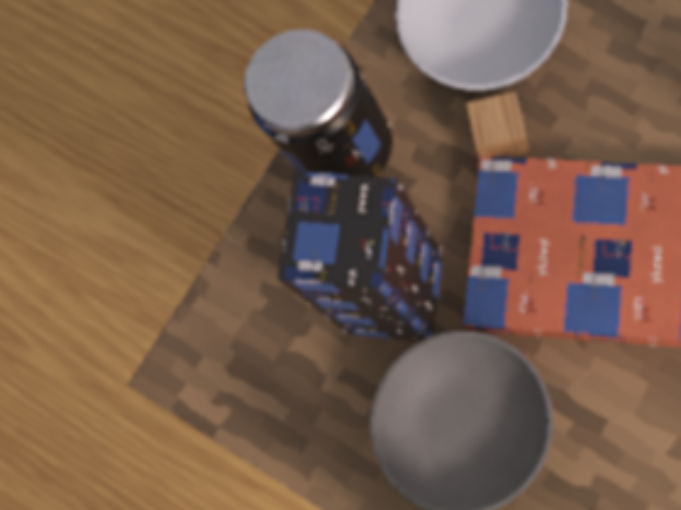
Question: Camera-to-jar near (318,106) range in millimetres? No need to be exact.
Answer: roughly 834 millimeters

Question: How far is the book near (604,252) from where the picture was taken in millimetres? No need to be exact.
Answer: roughly 885 millimeters

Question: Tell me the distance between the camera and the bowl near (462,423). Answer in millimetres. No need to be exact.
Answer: roughly 898 millimeters

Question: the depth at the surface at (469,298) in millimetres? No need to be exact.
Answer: roughly 901 millimeters

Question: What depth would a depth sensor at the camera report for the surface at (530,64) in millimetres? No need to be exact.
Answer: roughly 940 millimeters

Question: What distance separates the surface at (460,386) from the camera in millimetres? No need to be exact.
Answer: roughly 905 millimeters

